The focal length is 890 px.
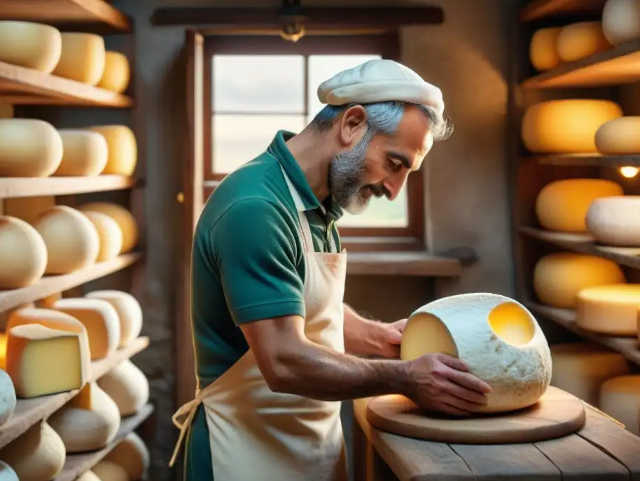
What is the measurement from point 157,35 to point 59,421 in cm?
176

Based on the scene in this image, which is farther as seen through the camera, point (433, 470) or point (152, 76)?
point (152, 76)

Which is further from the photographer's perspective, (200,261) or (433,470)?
(200,261)

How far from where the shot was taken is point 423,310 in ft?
6.58

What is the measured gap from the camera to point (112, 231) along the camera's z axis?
3578 mm

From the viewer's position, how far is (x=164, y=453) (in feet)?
13.3

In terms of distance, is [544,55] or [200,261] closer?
[200,261]

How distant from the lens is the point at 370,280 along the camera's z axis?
13.4 ft

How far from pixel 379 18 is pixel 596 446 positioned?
2498mm

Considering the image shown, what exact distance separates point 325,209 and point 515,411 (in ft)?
2.12

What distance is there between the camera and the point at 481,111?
13.1 feet

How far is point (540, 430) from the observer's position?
1.81 metres

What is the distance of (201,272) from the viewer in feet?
6.34

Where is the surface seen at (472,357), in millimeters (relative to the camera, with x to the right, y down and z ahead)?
(317, 243, 1861)

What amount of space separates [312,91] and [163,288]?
44.7 inches

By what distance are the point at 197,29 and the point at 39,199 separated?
3.25 feet

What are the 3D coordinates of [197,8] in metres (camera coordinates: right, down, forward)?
(-0.53, -1.01, 3.91)

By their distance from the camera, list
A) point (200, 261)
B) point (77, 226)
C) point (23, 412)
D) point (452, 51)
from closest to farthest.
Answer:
point (200, 261) < point (23, 412) < point (77, 226) < point (452, 51)

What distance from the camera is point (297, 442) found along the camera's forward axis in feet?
6.64

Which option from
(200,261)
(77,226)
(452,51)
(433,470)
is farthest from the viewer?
(452,51)

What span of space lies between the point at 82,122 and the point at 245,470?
98.3 inches

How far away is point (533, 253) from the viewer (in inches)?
157

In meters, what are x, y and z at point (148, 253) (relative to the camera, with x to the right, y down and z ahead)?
(-0.78, 0.06, 4.06)
